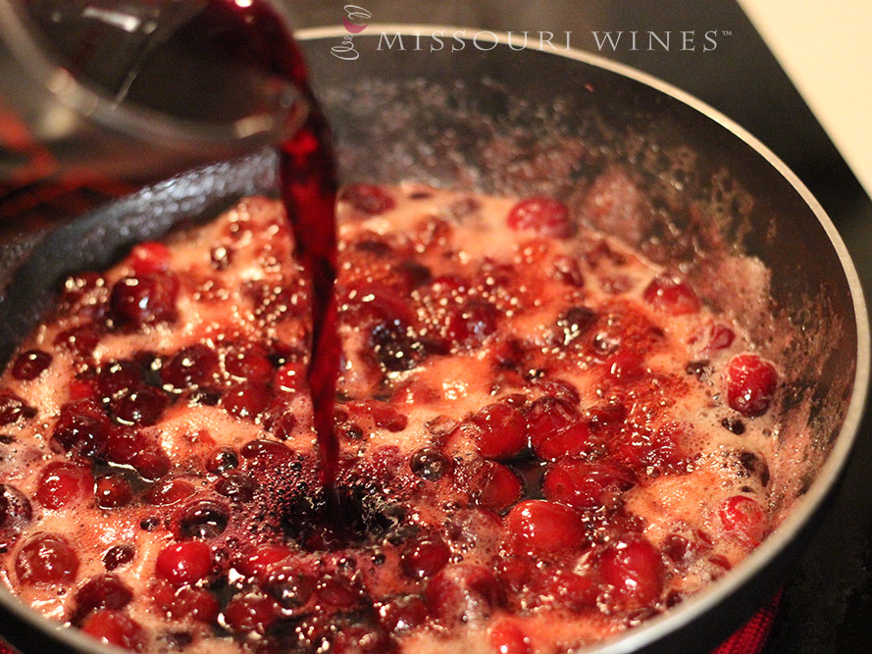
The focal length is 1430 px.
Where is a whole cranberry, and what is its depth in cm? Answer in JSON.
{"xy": [544, 527], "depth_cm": 30.6}
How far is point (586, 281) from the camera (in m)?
0.384
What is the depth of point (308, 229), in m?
0.318
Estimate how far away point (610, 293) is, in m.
0.380
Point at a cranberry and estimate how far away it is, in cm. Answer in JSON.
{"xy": [586, 483], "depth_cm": 31.7}
